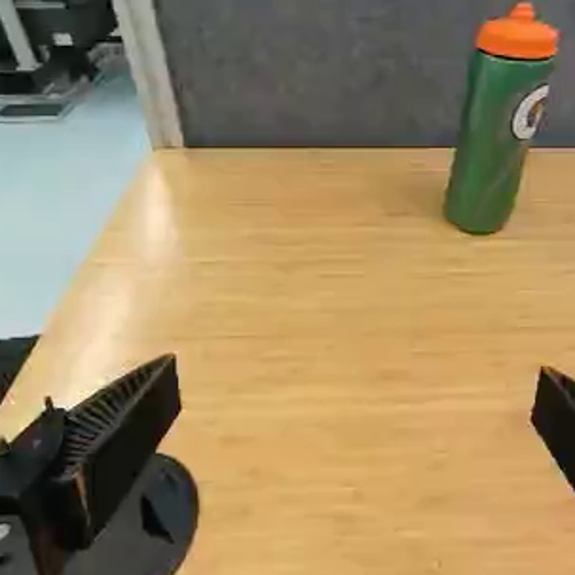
Quick one: is the green bottle under 44 mm wide? Reply YES or NO. NO
Longest visible extent of the green bottle? In mm, please. Answer in a sentence. It measures roughly 222 mm.
please estimate depth for the bench
In mm, please. Answer in a sentence. That's 326 mm.
